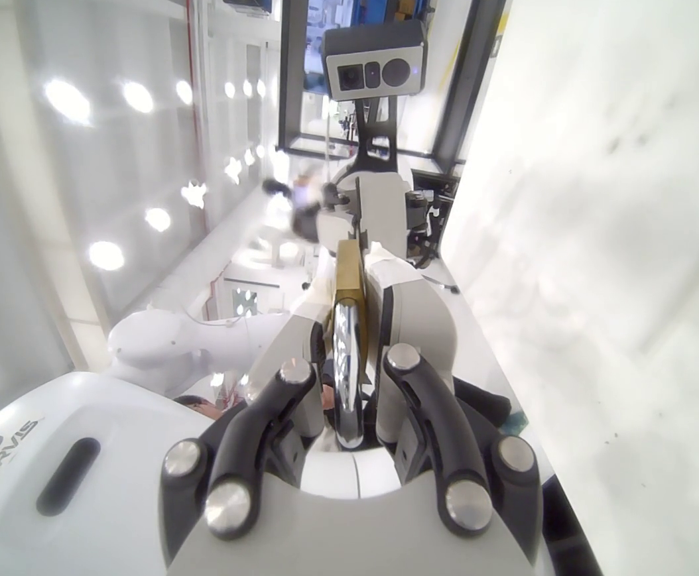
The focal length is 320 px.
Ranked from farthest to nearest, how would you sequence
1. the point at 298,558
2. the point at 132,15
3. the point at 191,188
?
the point at 191,188, the point at 132,15, the point at 298,558

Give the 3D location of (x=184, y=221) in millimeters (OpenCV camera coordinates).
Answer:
(-2660, -1065, 5172)

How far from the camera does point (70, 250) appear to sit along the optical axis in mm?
3794

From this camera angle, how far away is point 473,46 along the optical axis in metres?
1.125

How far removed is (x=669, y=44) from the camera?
0.592ft

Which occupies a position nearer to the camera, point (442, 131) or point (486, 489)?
point (486, 489)

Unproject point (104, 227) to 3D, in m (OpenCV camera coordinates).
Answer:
(-3.195, -0.781, 4.152)

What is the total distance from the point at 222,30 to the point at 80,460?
6076 millimetres

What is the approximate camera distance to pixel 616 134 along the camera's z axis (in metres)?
0.222

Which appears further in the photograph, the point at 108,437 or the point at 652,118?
the point at 108,437

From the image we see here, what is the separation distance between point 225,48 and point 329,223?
20.129 feet

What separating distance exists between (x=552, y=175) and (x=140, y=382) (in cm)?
56.8

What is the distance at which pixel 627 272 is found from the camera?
20.2cm

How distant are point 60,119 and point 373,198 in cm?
493.5

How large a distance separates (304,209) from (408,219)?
7.2 cm

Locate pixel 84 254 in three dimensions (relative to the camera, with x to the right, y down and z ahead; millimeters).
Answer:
(-3328, -412, 3983)

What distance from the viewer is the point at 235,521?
53 millimetres

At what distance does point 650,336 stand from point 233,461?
0.237 metres

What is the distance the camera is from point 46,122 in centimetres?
332.5

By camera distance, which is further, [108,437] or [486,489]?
[108,437]

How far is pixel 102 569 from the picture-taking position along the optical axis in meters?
0.230

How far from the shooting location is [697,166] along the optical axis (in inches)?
6.33

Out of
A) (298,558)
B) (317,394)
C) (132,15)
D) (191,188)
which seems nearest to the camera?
(298,558)
